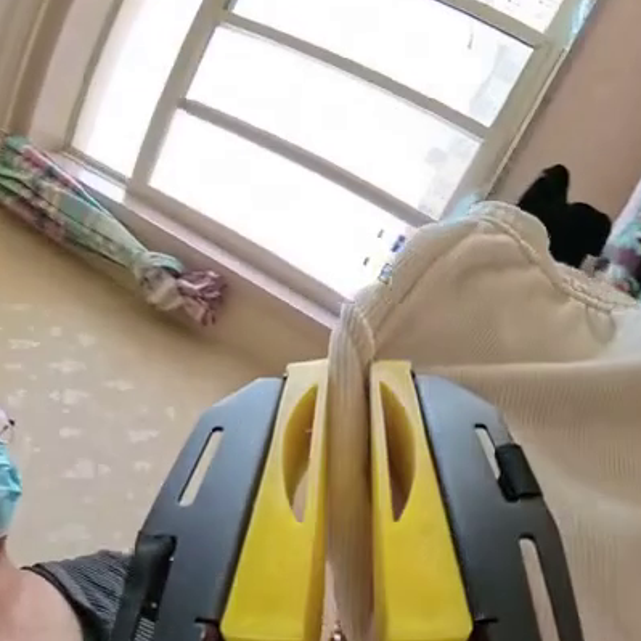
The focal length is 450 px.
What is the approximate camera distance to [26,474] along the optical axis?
3.108 feet

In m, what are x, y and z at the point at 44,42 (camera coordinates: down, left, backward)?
(-1.339, 1.297, -1.681)

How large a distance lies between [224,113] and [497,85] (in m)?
1.090

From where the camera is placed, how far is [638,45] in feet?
3.560

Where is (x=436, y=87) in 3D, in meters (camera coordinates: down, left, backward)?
(-0.859, -0.412, -1.502)

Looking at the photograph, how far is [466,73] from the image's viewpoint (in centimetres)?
145.7

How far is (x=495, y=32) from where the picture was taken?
1389mm

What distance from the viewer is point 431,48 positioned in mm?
1479

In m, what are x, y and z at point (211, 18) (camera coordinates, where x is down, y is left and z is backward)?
(-1.314, 0.475, -1.690)

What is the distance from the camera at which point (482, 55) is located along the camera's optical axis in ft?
4.675

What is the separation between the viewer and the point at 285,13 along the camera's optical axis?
1616 millimetres

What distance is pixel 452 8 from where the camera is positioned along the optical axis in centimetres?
141.7

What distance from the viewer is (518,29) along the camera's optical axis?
134.9 cm

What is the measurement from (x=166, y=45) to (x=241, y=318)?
1.334 metres
